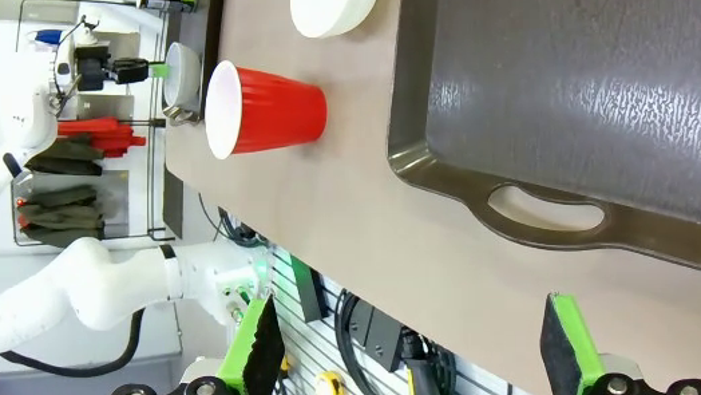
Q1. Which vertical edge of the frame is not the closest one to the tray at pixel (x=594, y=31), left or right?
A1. left

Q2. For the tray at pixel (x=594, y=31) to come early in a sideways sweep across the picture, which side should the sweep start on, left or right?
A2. right

